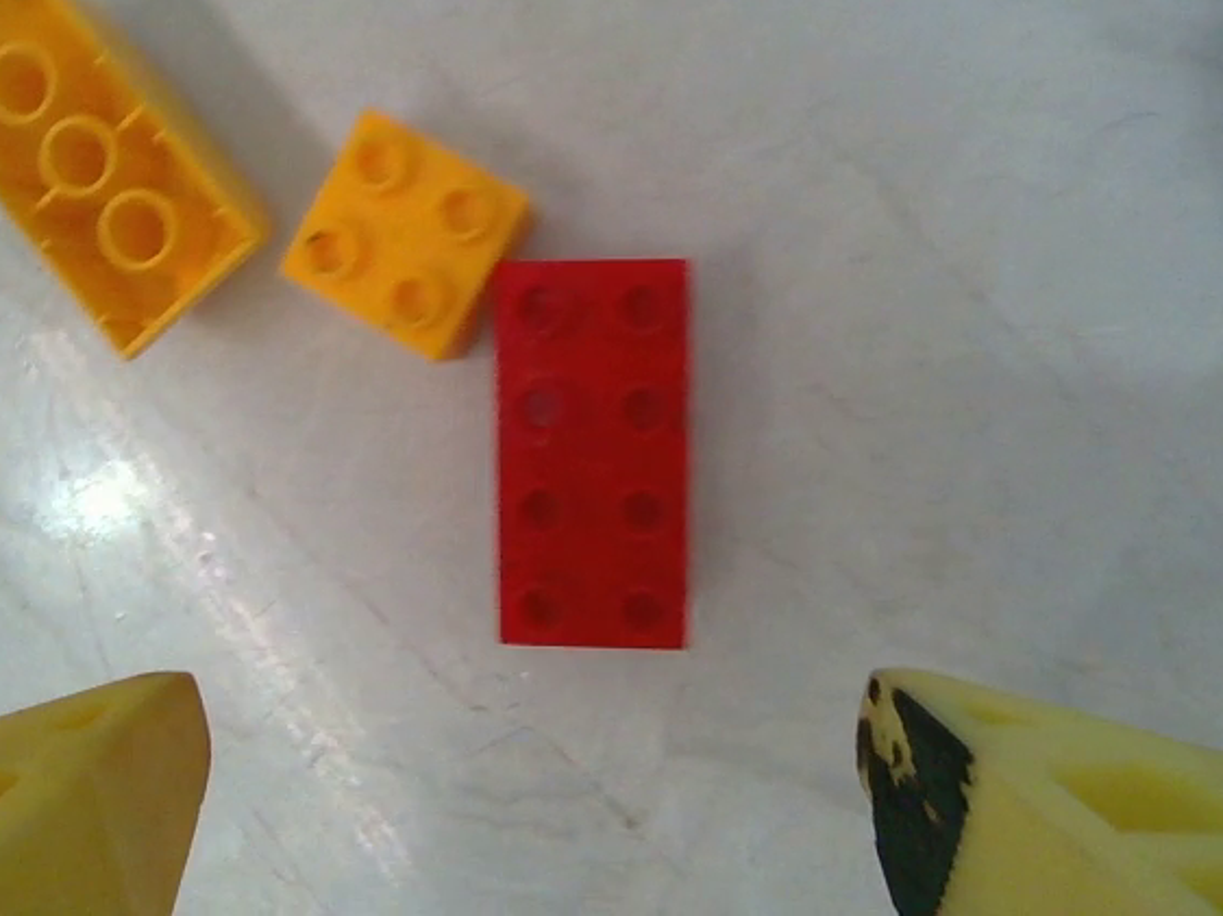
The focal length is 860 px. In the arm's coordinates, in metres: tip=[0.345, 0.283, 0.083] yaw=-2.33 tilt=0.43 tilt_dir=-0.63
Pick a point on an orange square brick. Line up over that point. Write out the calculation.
Orange square brick: at (405, 231)
Going straight down, the gripper lands at: (547, 606)
Error right in the picture ~ -0.022 m
Error up in the picture ~ 0.061 m
Picture right, in the arm's axes = (cos(yaw), sin(yaw)) = (cos(-2.33), sin(-2.33)) = (-0.688, -0.725)
Picture up, in the arm's axes = (-sin(yaw), cos(yaw)) = (0.725, -0.688)
Move = error right * picture right + error up * picture up = -0.022 * (-0.688, -0.725) + 0.061 * (0.725, -0.688) = (0.059, -0.026) m
New position = tip + move = (0.345, 0.283) + (0.059, -0.026) = (0.404, 0.257) m
Distance to move = sqrt(0.059**2 + (-0.026)**2) = 0.064 m
Lined up before moving (within 0.02 m)? 0.064 >= 0.02, so no
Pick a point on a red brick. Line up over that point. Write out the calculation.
Red brick: at (593, 451)
Going straight down, the gripper lands at: (547, 606)
Error right in the picture ~ 0.008 m
Error up in the picture ~ 0.025 m
Picture right, in the arm's axes = (cos(yaw), sin(yaw)) = (cos(-2.33), sin(-2.33)) = (-0.688, -0.725)
Picture up, in the arm's axes = (-sin(yaw), cos(yaw)) = (0.725, -0.688)
Move = error right * picture right + error up * picture up = 0.008 * (-0.688, -0.725) + 0.025 * (0.725, -0.688) = (0.013, -0.023) m
New position = tip + move = (0.345, 0.283) + (0.013, -0.023) = (0.358, 0.260) m
Distance to move = sqrt(0.013**2 + (-0.023)**2) = 0.026 m
Lined up before moving (within 0.02 m)? 0.026 >= 0.02, so no
